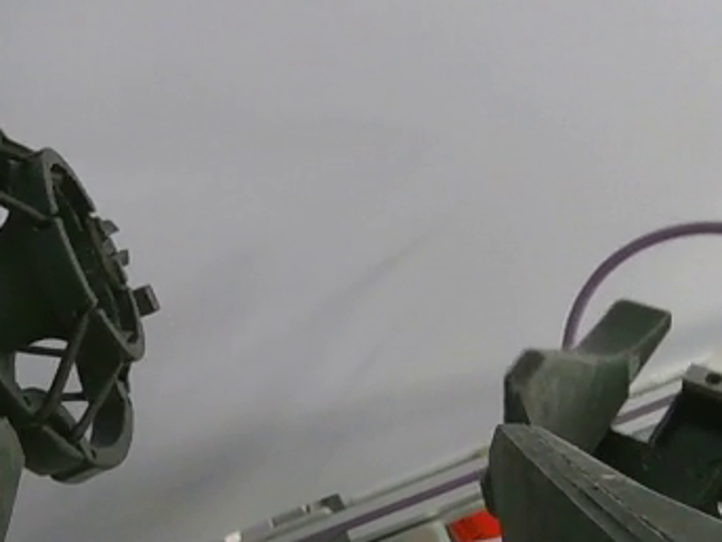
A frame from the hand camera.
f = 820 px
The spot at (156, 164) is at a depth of 45.4 centimeters.
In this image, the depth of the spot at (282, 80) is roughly 44.9 centimeters.
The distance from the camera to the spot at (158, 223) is 47.5 centimeters.
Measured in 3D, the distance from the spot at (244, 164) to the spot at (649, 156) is 26.7 centimeters.
